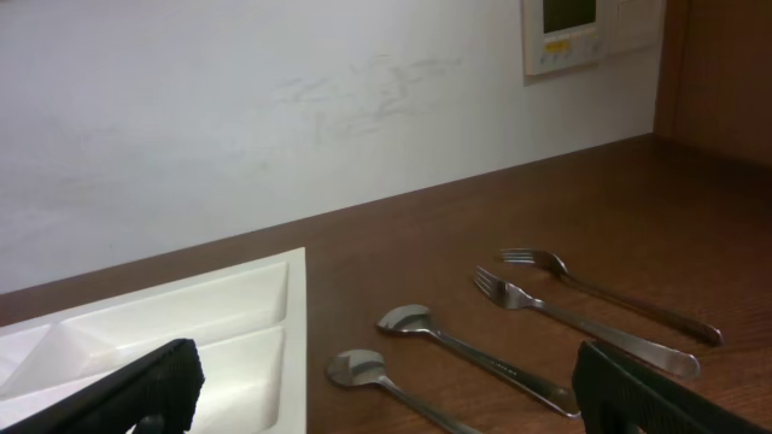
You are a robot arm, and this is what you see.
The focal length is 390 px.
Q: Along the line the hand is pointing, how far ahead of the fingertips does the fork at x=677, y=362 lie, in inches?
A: 5.4 inches or so.
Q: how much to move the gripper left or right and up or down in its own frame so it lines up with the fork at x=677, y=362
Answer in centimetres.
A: Shift 20.9 centimetres to the right and 13.8 centimetres down.
